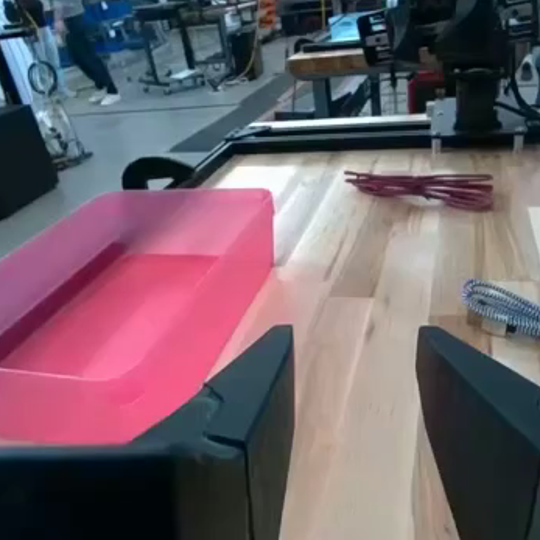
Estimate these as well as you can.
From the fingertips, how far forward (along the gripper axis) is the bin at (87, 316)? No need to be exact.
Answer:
28 cm
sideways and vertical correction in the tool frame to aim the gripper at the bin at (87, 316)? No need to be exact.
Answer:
21 cm left, 13 cm down
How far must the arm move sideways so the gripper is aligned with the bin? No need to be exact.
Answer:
21 cm left
